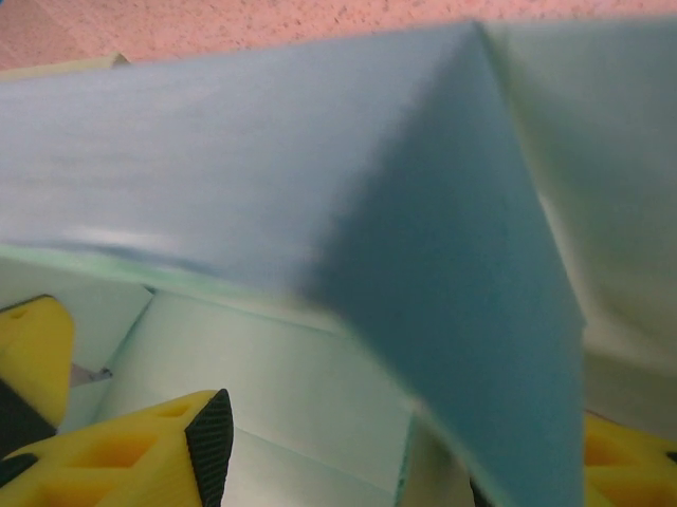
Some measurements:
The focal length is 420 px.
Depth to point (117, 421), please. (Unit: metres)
0.074
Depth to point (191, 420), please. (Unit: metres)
0.074
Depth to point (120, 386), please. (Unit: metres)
0.168
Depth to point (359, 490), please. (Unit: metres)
0.118
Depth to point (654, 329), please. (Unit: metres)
0.104
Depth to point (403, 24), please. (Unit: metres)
0.194
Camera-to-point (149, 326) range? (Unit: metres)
0.175
